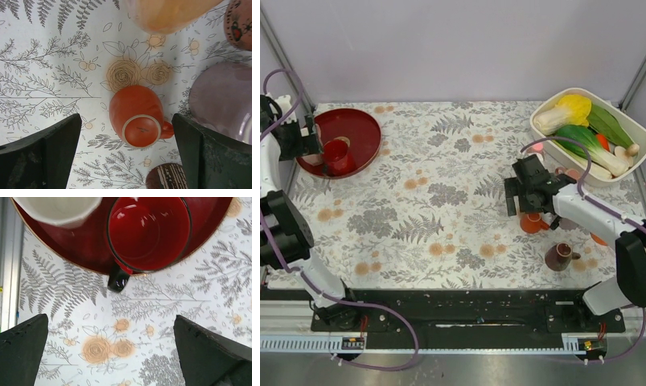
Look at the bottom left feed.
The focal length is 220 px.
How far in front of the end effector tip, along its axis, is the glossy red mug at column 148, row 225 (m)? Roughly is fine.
Estimated 0.18 meters.
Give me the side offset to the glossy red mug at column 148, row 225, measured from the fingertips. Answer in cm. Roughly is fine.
Roughly 5 centimeters right for the glossy red mug at column 148, row 225.
